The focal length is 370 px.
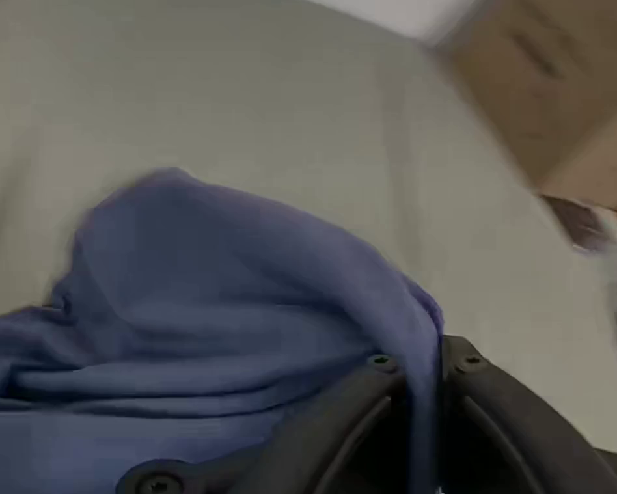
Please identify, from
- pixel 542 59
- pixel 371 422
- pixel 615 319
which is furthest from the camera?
pixel 542 59

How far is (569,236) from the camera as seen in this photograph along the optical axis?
0.67 metres

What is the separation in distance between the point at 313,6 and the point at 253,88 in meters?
0.44

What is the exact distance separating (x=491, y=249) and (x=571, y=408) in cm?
28.4

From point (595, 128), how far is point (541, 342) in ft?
1.50

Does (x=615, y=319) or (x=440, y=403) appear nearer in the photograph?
(x=440, y=403)

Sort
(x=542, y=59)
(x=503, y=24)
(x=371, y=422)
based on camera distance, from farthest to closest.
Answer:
1. (x=503, y=24)
2. (x=542, y=59)
3. (x=371, y=422)

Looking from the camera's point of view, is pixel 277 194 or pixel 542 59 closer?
pixel 277 194

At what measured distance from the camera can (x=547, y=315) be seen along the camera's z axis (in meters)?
0.50

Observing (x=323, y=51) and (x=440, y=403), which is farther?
(x=323, y=51)

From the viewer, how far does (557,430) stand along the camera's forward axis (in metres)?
0.06

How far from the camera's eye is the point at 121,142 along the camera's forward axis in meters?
0.40

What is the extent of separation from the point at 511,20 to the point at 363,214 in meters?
0.75

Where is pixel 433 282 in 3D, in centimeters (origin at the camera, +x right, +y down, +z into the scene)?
(15.8, 4.8, 45.9)

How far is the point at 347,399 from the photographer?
8.4 cm

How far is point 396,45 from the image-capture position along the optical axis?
2.811ft

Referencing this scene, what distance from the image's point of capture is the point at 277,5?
2.372ft

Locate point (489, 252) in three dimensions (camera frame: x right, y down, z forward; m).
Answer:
(0.283, 0.014, 0.536)

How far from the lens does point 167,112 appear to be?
1.478 ft

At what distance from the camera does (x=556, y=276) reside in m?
0.57

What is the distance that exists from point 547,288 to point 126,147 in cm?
66.3

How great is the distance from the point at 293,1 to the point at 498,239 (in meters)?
0.72

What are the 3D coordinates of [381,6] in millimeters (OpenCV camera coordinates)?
(164, -651, 853)
